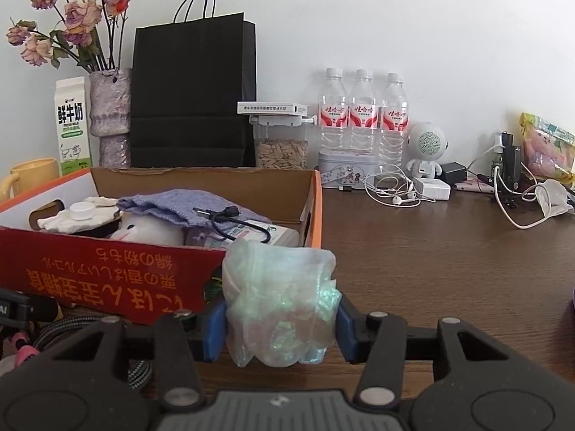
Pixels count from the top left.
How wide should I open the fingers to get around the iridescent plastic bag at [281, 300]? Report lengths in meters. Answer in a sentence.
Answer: A gripper closing on the iridescent plastic bag at [281, 300] needs an opening of about 0.042m.
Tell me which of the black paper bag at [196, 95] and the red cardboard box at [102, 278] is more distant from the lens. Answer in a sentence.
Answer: For the black paper bag at [196, 95] versus the red cardboard box at [102, 278], the deeper object is the black paper bag.
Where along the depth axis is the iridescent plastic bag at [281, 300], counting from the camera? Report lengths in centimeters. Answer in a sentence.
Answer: The distance between the lens and the iridescent plastic bag at [281, 300] is 11.8cm.
